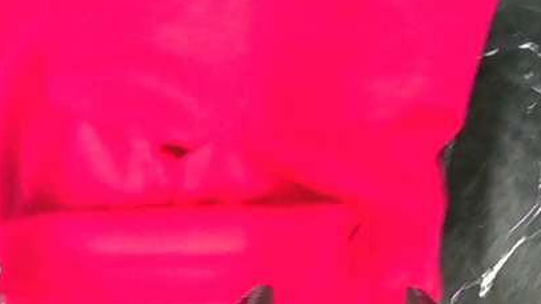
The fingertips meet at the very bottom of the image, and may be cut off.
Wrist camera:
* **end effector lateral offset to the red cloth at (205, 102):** left by 48 mm
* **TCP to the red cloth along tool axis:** 77 mm
